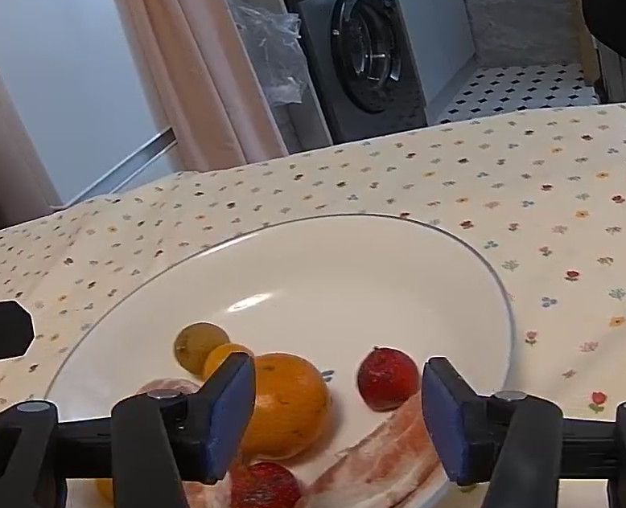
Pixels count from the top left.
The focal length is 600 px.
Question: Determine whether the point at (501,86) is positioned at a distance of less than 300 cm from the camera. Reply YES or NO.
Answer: YES.

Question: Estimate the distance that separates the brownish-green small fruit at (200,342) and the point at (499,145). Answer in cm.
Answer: 25.0

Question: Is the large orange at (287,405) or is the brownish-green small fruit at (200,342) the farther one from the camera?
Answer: brownish-green small fruit

